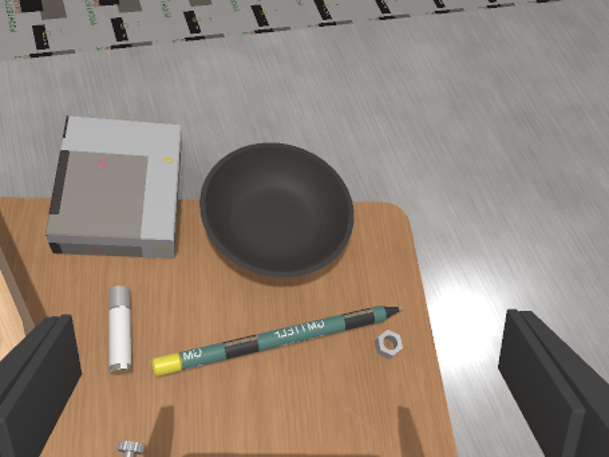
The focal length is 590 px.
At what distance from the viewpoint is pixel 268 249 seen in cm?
34.0

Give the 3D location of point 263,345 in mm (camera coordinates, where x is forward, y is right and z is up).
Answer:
(308, -21, -60)

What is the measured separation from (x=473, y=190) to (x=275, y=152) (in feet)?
0.452

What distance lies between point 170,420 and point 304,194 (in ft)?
0.490

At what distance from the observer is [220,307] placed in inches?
12.69

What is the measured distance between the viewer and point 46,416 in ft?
0.361

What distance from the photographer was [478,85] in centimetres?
44.6

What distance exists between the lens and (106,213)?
310mm

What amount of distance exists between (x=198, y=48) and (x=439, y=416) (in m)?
0.283

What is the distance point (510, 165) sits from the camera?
41.3cm

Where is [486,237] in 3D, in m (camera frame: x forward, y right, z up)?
(0.380, 0.116, -0.006)

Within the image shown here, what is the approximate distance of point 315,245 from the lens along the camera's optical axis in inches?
13.55

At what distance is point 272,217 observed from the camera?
350 mm
